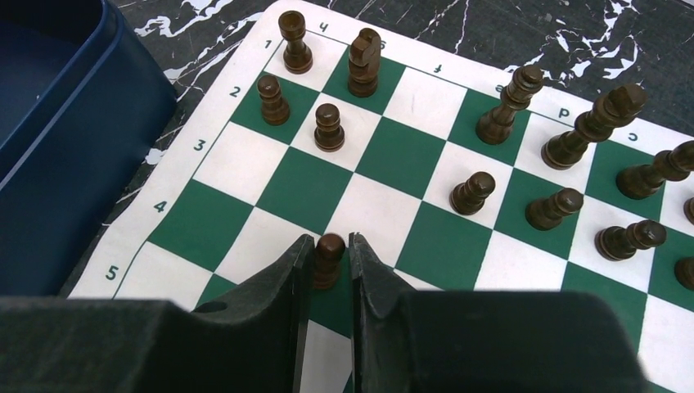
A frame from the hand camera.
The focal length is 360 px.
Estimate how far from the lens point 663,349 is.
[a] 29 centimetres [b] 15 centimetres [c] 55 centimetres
[b]

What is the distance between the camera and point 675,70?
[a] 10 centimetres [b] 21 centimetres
[b]

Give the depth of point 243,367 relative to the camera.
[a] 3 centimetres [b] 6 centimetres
[b]

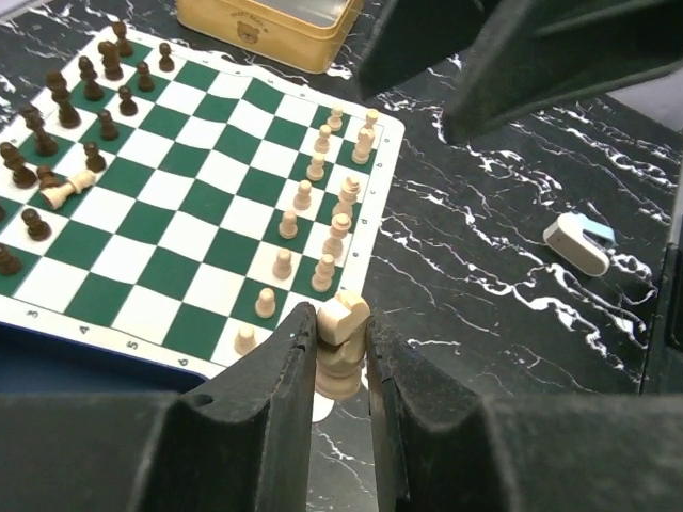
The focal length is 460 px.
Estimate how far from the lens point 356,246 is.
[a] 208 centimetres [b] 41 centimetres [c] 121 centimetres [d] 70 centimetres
[b]

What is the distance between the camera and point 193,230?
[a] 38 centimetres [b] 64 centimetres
[a]

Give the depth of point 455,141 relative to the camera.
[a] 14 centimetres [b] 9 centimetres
[a]

